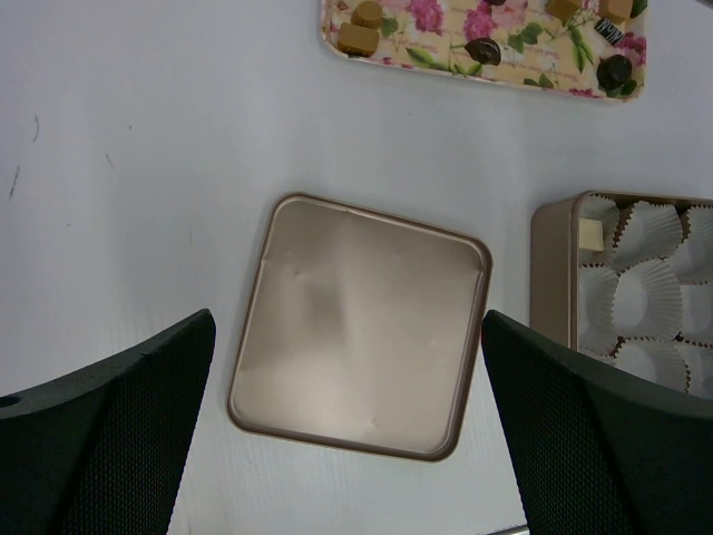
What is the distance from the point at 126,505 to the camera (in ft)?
0.300

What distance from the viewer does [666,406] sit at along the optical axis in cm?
7.0

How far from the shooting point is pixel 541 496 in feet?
0.342

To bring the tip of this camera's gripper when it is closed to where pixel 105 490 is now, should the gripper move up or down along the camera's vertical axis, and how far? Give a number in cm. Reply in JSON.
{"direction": "down", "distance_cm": 2.5}

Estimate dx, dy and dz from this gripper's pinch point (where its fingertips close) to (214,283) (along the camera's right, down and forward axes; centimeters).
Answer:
(-10.5, -0.8, 18.2)

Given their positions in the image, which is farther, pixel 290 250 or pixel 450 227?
pixel 450 227

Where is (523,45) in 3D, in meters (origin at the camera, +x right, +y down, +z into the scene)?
(0.147, -0.199, 0.385)

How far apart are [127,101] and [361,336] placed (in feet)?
0.827

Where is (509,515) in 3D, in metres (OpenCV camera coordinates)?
(0.129, 0.209, 0.369)

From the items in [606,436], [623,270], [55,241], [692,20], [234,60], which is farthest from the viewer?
[692,20]

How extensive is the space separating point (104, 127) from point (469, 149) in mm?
289

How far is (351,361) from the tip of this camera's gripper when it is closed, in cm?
20.7

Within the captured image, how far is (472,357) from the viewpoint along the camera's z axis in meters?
0.366

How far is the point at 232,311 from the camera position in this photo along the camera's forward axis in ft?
1.093

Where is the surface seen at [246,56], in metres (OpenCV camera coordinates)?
(-0.087, -0.168, 0.343)

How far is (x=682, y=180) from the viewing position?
16.29 inches

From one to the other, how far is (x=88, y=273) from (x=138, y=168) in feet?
0.279

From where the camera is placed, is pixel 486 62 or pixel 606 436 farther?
pixel 486 62

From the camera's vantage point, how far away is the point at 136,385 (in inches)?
3.77

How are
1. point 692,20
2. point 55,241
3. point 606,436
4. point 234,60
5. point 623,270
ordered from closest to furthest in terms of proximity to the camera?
point 606,436 < point 55,241 < point 234,60 < point 623,270 < point 692,20

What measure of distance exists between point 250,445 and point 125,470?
259 millimetres

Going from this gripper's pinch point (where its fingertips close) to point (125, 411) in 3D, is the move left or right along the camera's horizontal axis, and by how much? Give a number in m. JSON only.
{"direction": "left", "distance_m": 0.045}

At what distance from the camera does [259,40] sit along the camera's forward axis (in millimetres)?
345

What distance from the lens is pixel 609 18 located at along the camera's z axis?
0.399 meters

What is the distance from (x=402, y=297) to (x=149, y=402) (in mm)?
270

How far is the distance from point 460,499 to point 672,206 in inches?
12.09
